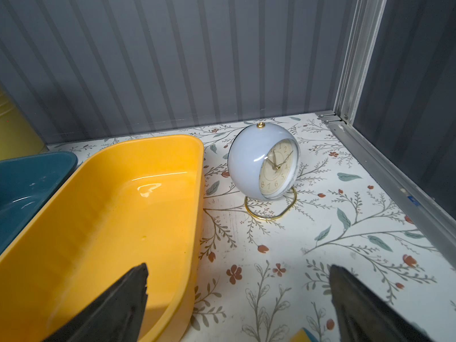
To point the jaws dead-on at the round pale clock located at (x=263, y=162), how much should they move horizontally and vertically in the gripper's own frame in m? -> right 0.023; up 0.002
